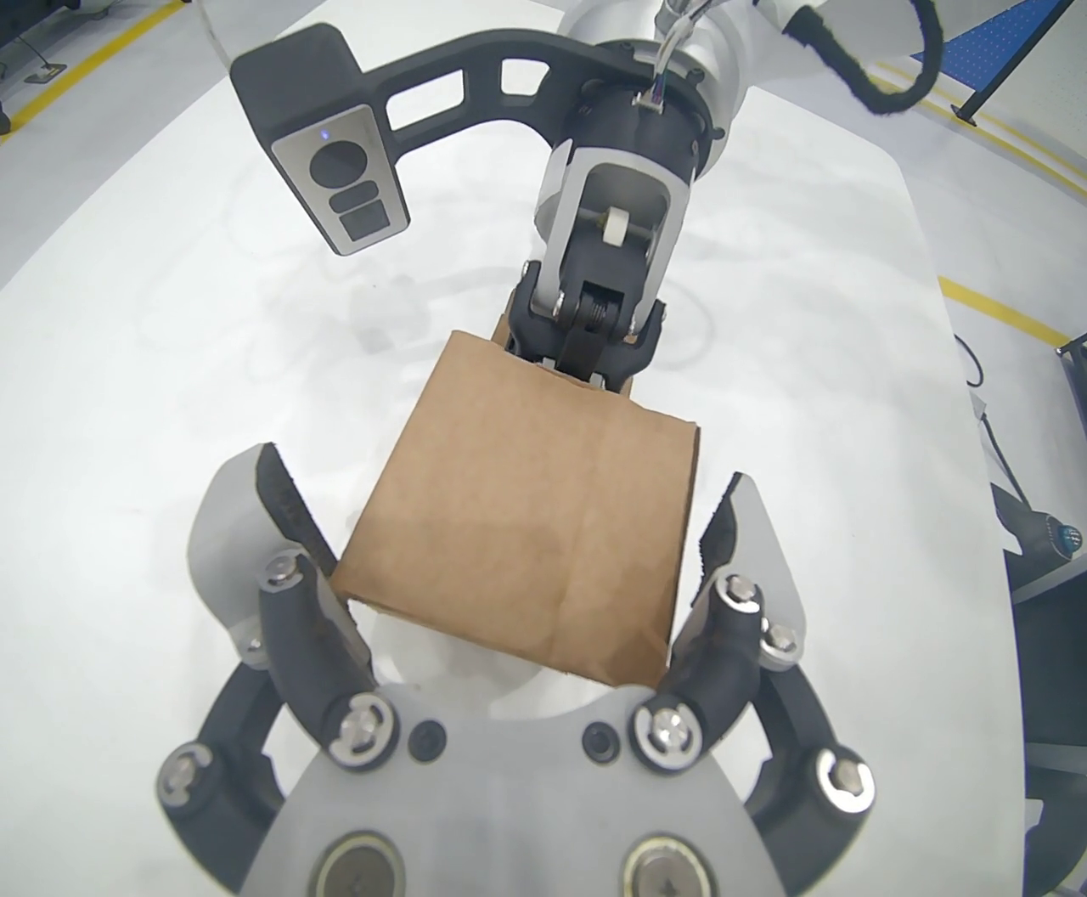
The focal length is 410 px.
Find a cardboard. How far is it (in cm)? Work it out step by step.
Location: (522, 521)
Opposite edges: (388, 459), (679, 560)
Span in pixels = √((679 − 388)² + (560 − 459)²) = 308 px
Physical span ≈ 7.8 cm
Distance = focal length × physical span ÷ span in pixels = 410 × 7.8 ÷ 308 = 10.4 cm
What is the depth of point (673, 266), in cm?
26.7
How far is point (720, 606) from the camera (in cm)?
8.0
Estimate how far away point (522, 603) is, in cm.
9.2
